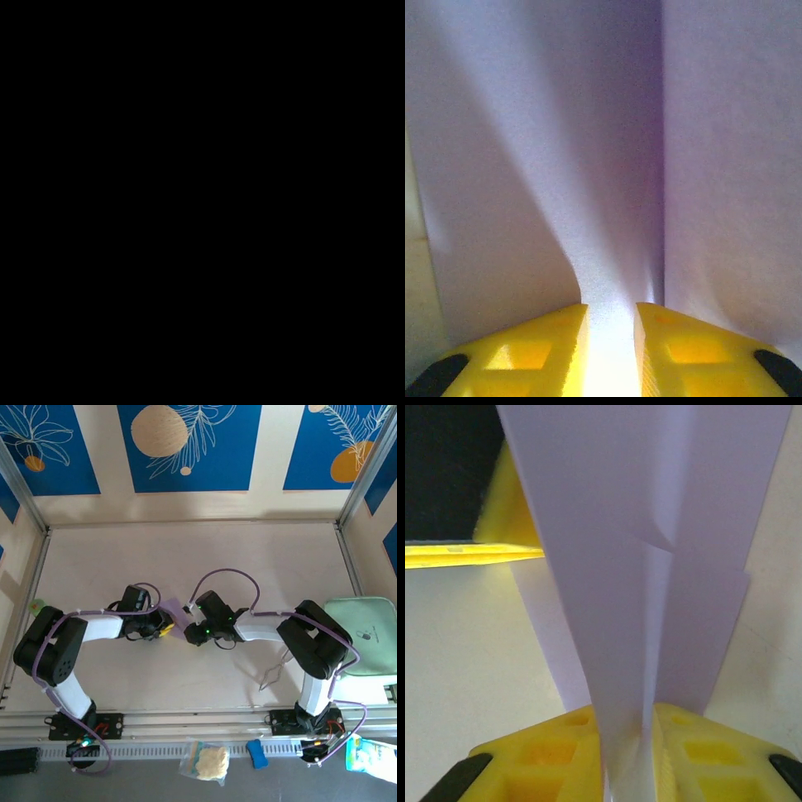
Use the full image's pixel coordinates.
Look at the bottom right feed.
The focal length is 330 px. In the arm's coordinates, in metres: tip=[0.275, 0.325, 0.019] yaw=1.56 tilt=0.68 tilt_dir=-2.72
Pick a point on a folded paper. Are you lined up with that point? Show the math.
Folded paper: pixel (627, 570)
Spot straight below the gripper: (633, 717)
Gap right in the image: about -0.001 m
Gap up in the image: about 0.044 m
Image right, in the arm's axes = (cos(yaw), sin(yaw)) = (cos(1.56), sin(1.56)) = (0.011, 1.000)
Image up, in the arm's axes = (-sin(yaw), cos(yaw)) = (-1.000, 0.011)
Move = gap right * image right + gap up * image up = -0.001 * (0.011, 1.000) + 0.044 * (-1.000, 0.011) = (-0.044, -0.001) m
New position = tip + move = (0.275, 0.325) + (-0.044, -0.001) = (0.231, 0.324) m
Length of the move = sqrt((-0.044)^2 + (-0.001)^2) = 0.044 m
Lined up (within 0.02 m)? 0.044 >= 0.02, so no
